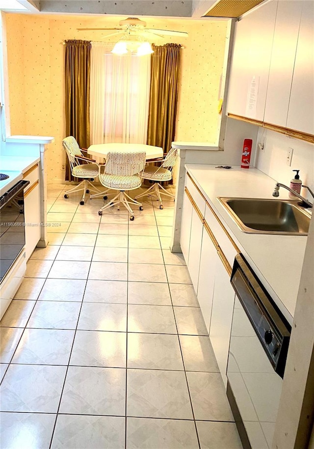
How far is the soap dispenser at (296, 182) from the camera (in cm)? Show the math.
Endpoints: (297, 169), (293, 199)
Actual size ≈ 18.4 cm
Apparent size = √((297 − 293)² + (199 − 169)²) = 30 px
Focal length ≈ 400 px
Depth = focal length × actual size ÷ apparent size = 400 × 18.4 ÷ 30 = 245.3 cm
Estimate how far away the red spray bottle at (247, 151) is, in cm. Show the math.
Endpoints: (248, 138), (244, 168)
Actual size ≈ 26.6 cm
Apparent size = √((248 − 244)² + (168 − 138)²) = 30 px
Depth = focal length × actual size ÷ apparent size = 400 × 26.6 ÷ 30 = 354.7 cm
